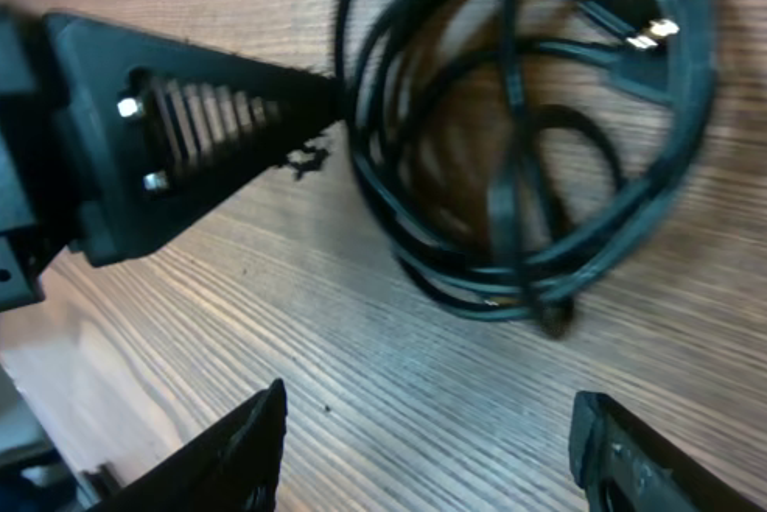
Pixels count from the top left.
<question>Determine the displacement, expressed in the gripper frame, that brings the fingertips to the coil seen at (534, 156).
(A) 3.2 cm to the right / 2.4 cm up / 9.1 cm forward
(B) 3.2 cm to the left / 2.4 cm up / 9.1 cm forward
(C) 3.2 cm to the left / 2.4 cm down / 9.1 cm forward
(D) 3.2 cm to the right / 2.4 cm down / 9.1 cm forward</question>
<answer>(A) 3.2 cm to the right / 2.4 cm up / 9.1 cm forward</answer>
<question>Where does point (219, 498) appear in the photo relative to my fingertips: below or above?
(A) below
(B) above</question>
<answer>(A) below</answer>
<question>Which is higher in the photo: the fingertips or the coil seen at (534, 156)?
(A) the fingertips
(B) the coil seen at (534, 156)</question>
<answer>(B) the coil seen at (534, 156)</answer>
